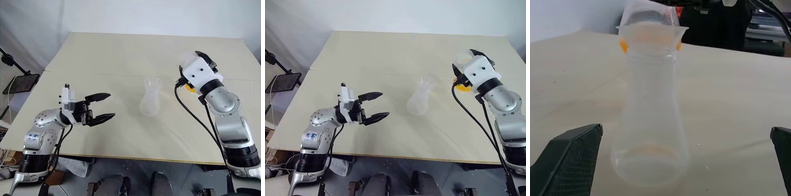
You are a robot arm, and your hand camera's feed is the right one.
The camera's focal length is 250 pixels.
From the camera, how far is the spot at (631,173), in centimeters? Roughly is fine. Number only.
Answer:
24
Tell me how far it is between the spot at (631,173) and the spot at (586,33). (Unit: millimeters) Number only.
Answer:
735
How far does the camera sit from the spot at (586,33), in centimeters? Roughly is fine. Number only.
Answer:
88
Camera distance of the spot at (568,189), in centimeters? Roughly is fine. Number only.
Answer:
7
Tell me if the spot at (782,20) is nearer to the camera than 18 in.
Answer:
Yes
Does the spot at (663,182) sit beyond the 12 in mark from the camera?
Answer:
No
